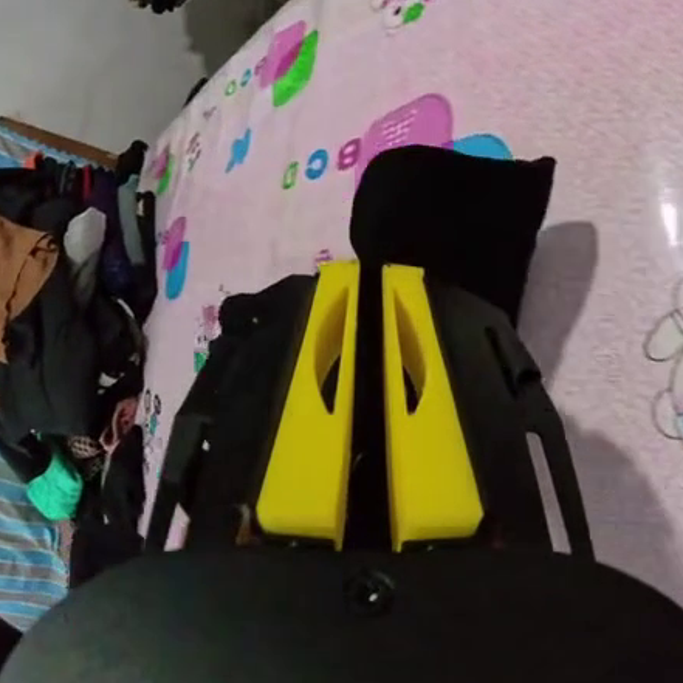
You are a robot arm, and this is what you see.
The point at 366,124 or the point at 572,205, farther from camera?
point at 366,124
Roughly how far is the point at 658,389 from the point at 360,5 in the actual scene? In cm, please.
64.3
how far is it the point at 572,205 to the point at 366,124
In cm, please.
29.7
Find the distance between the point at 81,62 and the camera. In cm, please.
203.5
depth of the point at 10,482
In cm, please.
141.4
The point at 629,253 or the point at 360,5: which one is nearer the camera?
point at 629,253
